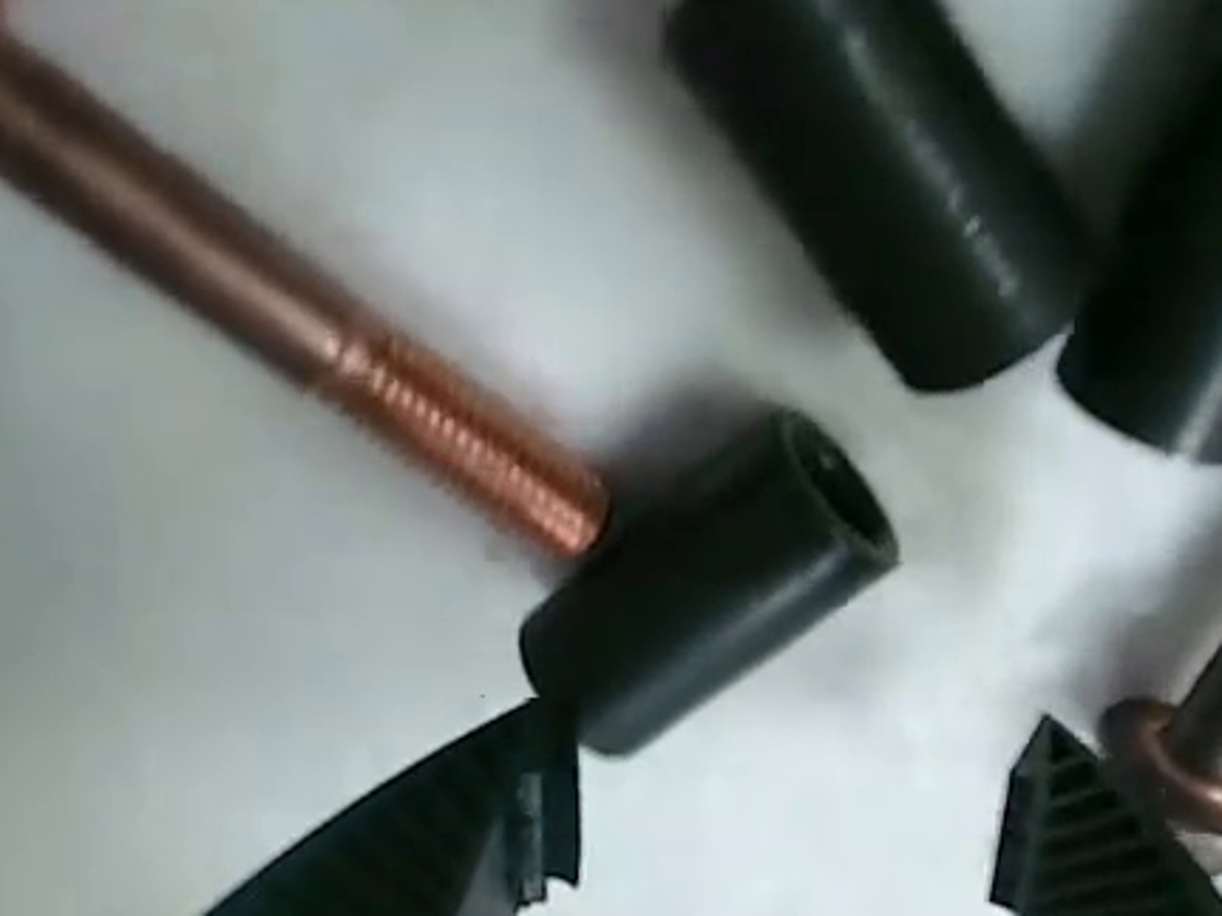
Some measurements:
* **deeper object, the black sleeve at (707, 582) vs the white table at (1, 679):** white table
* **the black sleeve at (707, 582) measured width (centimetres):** 2
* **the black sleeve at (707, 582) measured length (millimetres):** 37
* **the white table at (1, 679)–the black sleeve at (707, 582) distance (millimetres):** 80
